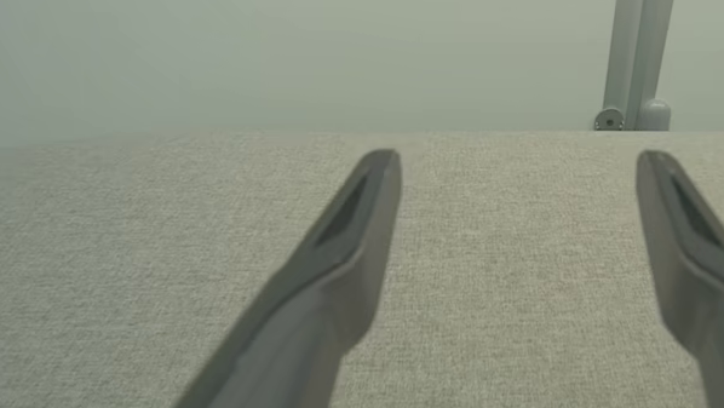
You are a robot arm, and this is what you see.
point <426, 182> distance from viewpoint: 345 millimeters.
greater camera distance (point <408, 58>, point <10, 344>): Point <408, 58>.
point <286, 122> vs point <268, 191> farther: Point <286, 122>.
depth diff point <225, 200> - point <586, 396>: 135 millimeters.
true distance point <408, 58> to point <426, 182>: 368 millimeters.
